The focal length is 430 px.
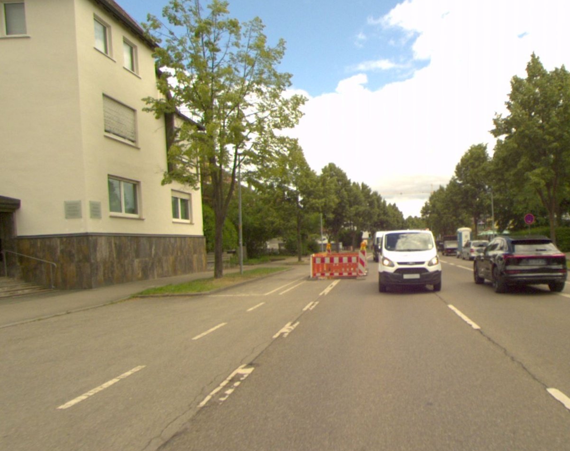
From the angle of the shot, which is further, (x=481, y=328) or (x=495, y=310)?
(x=495, y=310)

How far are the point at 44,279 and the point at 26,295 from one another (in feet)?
3.25

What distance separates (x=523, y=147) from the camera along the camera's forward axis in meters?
20.7

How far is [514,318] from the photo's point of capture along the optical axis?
8178 mm

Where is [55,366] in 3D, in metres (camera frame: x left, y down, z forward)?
(3.22, 2.11, 7.35)

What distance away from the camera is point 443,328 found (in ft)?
25.8

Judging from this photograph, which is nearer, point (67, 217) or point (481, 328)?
point (481, 328)

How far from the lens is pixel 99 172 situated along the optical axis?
18308 millimetres

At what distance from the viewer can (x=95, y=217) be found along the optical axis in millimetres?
17863

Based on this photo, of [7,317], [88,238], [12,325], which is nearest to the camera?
[12,325]

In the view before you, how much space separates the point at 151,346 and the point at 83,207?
10.6 metres

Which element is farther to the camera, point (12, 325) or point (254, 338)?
point (12, 325)

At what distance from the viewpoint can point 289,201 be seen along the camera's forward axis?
3711 cm

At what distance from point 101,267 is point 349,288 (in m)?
9.03

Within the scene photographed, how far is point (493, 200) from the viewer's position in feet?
117

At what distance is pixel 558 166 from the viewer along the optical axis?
852 inches

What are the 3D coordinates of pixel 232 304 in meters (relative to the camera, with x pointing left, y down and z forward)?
(1.32, 2.32, 13.23)

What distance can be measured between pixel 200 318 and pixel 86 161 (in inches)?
371

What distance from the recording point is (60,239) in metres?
17.5

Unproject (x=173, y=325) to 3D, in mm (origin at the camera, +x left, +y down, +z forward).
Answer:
(2272, 2217, 10327)

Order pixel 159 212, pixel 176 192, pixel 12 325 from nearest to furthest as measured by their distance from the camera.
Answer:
pixel 12 325 → pixel 159 212 → pixel 176 192

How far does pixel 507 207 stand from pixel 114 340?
46.6 m

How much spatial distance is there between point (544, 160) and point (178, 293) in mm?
18142
